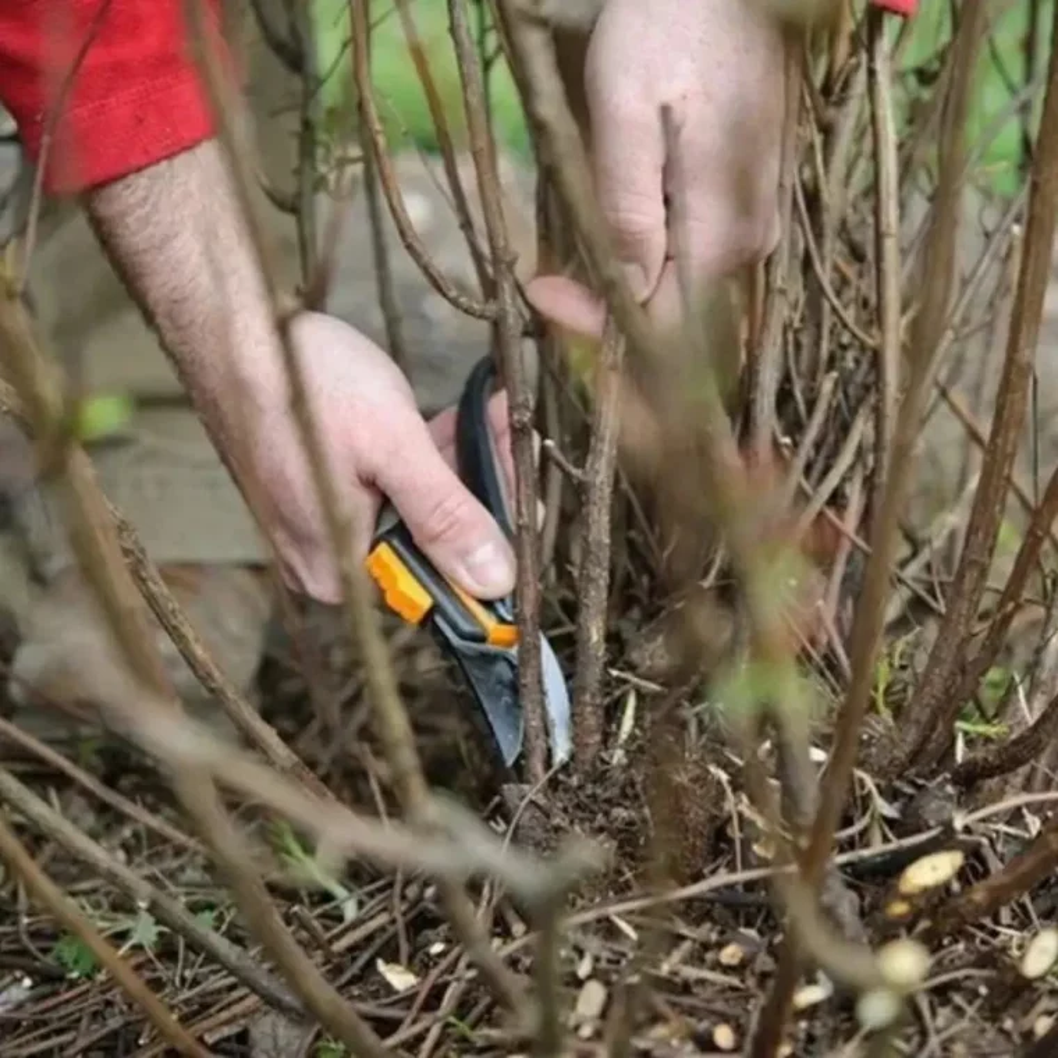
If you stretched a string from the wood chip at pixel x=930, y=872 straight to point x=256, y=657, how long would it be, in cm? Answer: approx. 57.4 cm
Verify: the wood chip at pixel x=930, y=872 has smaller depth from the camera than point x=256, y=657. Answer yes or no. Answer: yes
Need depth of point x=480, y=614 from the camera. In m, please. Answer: approx. 1.074 m
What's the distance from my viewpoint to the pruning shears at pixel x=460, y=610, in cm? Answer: approx. 107.2 cm
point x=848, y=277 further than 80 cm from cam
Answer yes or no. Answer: yes
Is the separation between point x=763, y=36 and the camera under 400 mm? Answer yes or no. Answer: no
